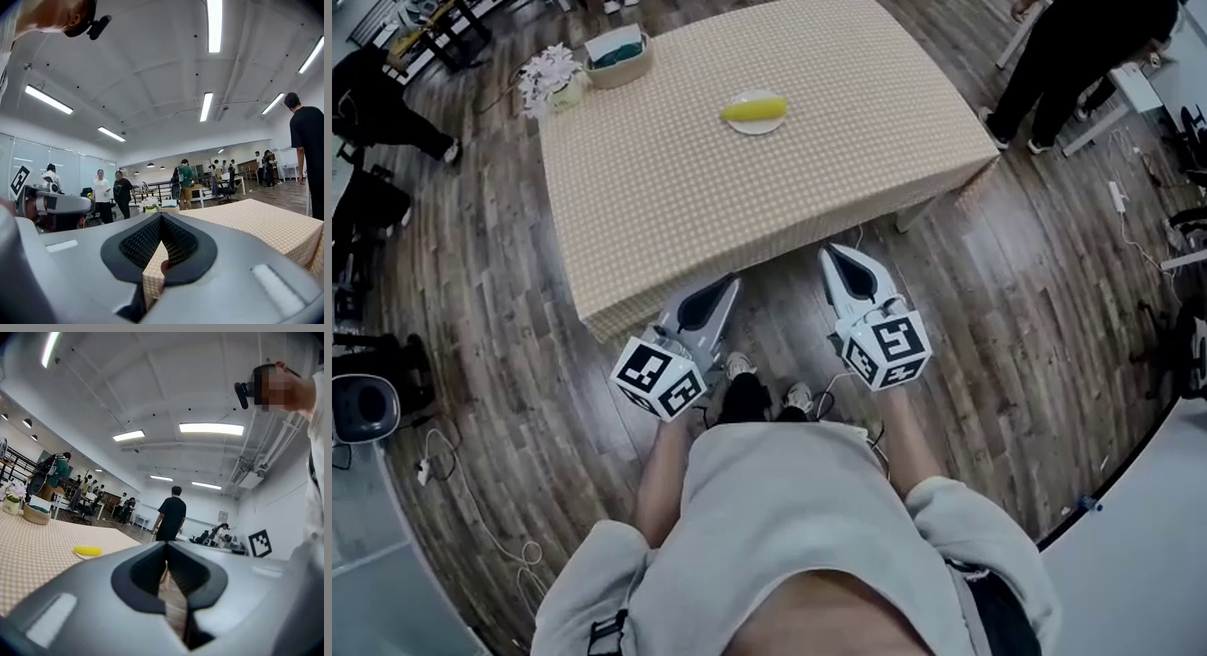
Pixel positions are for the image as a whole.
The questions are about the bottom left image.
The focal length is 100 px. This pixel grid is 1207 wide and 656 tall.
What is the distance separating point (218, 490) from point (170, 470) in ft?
8.968

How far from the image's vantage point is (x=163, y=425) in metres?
2.621

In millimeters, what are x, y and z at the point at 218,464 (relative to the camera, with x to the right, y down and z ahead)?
(2093, -1115, 3129)

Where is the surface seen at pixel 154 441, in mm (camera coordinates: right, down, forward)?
(-284, -2034, 3379)

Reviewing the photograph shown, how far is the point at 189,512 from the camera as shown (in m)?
4.920

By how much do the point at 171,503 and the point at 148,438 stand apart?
2.879 metres

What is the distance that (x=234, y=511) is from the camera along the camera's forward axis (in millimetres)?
4237

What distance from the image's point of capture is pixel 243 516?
324.2 centimetres

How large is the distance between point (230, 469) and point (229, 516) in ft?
8.374

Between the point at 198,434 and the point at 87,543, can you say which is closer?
the point at 87,543

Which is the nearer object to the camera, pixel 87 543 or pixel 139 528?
pixel 87 543

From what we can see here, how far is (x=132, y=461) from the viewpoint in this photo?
202.00 inches

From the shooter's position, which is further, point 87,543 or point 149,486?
point 149,486

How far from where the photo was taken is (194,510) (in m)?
4.878

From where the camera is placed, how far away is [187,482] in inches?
202.07

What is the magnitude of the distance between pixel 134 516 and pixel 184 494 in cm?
329.6

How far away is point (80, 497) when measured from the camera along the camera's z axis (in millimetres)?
2594
